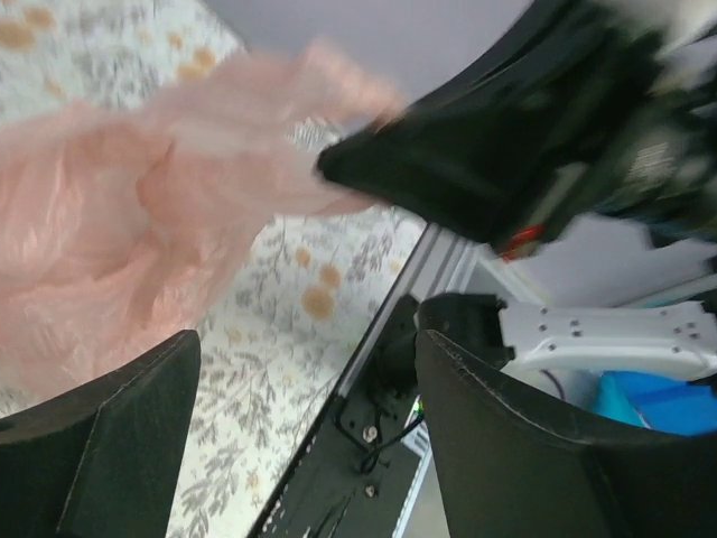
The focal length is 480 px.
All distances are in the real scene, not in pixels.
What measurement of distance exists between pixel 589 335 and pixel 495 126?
31.0 centimetres

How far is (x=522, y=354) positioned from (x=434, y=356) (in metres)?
0.326

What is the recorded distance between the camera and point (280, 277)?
0.509 m

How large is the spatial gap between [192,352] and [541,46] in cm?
16.6

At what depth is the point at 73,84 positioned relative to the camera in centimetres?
45.7

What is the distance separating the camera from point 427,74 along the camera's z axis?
640mm

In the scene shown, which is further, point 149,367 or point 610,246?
point 610,246

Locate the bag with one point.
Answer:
(86, 224)

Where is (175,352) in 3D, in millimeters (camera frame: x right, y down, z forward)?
(-46, 21, 117)

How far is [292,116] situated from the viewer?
0.212m

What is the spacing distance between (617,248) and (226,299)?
547 millimetres

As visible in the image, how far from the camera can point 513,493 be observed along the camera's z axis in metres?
0.078

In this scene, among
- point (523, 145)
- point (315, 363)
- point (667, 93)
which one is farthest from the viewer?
point (315, 363)

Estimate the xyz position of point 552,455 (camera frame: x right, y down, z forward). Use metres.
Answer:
(0.026, 0.025, 0.066)

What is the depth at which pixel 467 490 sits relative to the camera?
10.1cm

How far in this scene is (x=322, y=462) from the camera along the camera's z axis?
0.447m

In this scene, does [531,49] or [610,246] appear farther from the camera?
[610,246]

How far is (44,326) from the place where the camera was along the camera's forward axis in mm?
288
